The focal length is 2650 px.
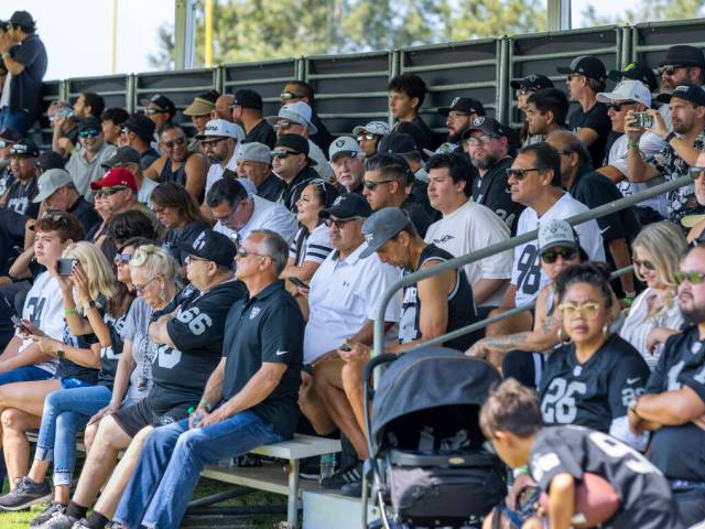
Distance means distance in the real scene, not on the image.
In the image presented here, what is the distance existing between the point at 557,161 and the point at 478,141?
10.5ft

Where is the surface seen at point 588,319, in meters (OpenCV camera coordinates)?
(1.01, 0.23, 11.36)

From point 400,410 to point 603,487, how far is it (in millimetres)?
2020

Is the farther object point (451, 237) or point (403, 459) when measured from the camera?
point (451, 237)

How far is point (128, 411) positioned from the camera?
16.0 meters

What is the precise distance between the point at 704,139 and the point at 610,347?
543 cm

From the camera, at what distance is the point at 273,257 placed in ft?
50.2

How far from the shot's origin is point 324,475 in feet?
49.9

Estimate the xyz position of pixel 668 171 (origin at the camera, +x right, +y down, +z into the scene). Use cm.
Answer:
(207, -61, 1738)

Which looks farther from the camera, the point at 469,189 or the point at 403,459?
the point at 469,189

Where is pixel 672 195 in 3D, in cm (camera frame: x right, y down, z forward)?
(202, -43, 1671)

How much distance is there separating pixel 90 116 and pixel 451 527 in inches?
690

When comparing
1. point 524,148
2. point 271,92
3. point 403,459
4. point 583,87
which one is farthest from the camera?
point 271,92

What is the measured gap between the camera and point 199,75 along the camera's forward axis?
95.3 ft

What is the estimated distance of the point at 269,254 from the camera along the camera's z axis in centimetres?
1528

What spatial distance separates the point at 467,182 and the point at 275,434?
247cm

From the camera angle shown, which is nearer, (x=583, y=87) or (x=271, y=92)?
(x=583, y=87)

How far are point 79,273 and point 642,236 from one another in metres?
6.03

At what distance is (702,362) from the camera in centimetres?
1073

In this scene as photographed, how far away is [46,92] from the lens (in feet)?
106

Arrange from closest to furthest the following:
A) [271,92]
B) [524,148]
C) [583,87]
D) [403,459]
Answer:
1. [403,459]
2. [524,148]
3. [583,87]
4. [271,92]

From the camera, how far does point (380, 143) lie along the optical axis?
20220 millimetres

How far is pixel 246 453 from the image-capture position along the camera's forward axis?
15.3 m
